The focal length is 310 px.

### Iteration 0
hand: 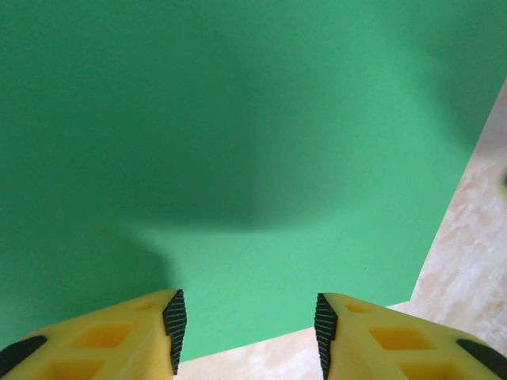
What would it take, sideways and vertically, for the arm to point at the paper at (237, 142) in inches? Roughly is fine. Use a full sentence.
For a straight-on approach to the paper at (237, 142), shift the end effector 0 inches left and 2 inches up.

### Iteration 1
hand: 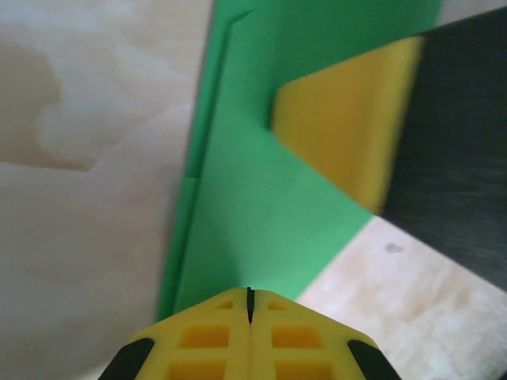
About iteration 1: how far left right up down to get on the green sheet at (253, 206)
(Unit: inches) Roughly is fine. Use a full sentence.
The alignment correction needed for the green sheet at (253, 206) in the gripper's frame is 0 inches right and 1 inch up.
